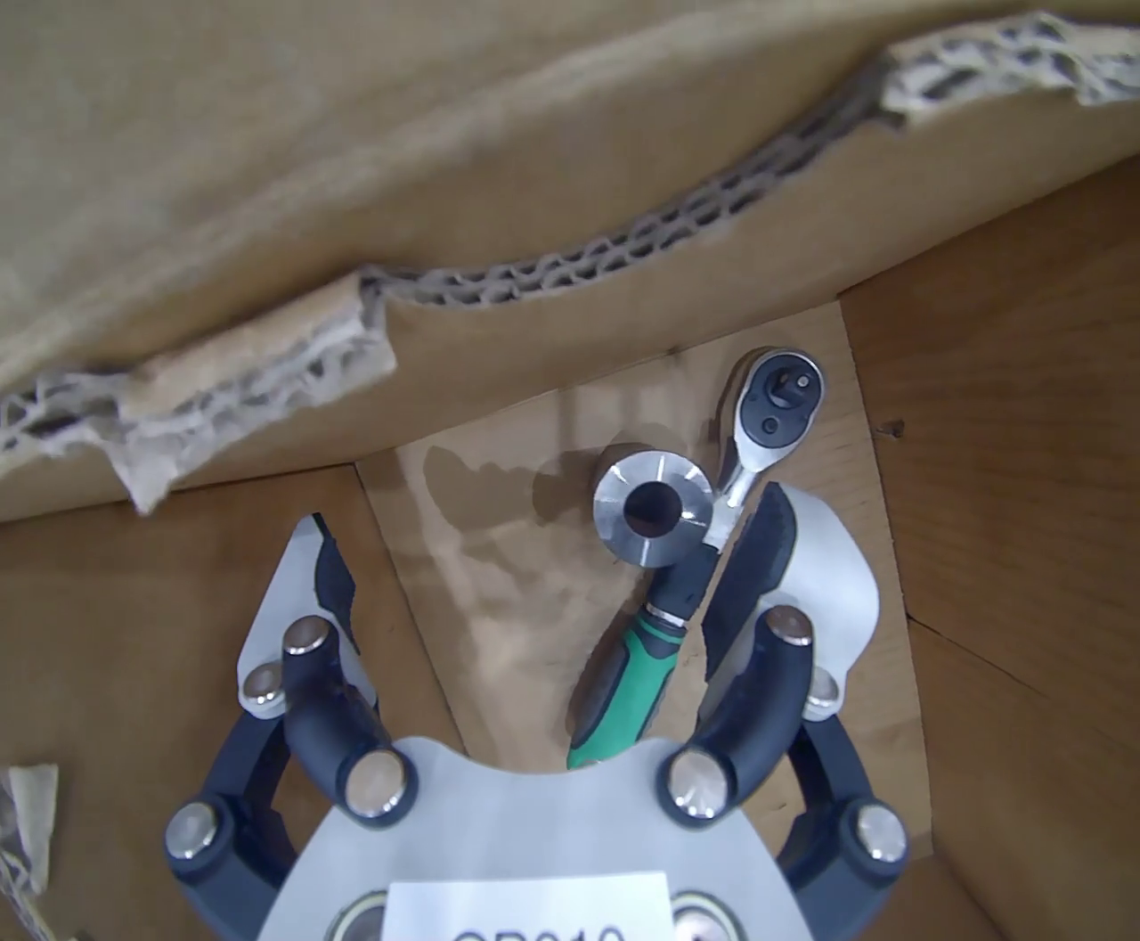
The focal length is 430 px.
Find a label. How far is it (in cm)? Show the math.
Location: (627, 906)
Edge pixels: (386, 906), (671, 906)
Span in pixels = 671 - 386 = 285 px
True span ≈ 3.5 cm
Distance from the camera = focal length × true span / span in pixels = 430 × 3.5 / 285 = 5.3 cm
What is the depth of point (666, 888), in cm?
5.2
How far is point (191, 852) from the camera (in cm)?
6.0
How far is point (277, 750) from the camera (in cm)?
7.6
